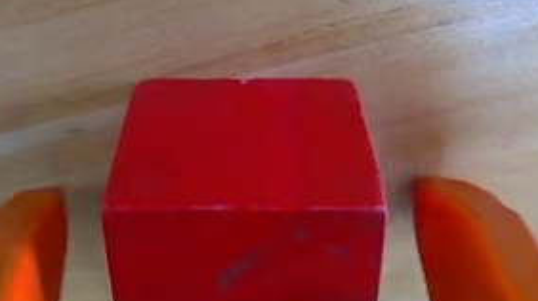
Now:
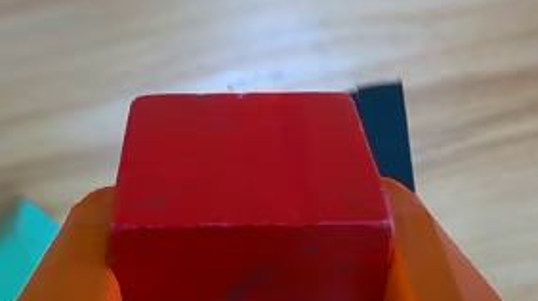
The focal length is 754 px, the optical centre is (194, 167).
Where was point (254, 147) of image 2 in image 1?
moved
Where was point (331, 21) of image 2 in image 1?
out of view
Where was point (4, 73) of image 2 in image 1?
out of view
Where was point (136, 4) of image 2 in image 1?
out of view
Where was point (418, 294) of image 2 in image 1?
on the gripper
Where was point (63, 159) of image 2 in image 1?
out of view
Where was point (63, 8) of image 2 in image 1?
out of view
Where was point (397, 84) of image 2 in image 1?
out of view
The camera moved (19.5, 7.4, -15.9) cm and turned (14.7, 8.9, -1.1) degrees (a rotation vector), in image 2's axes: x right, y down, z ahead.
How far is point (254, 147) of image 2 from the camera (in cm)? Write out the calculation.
In image 1: it moved, so can't triangulate
Estimated depth ≈ 11.8 cm
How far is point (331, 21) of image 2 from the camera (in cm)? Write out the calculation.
In image 1: out of view, so can't triangulate
Estimated depth ≈ 31.4 cm
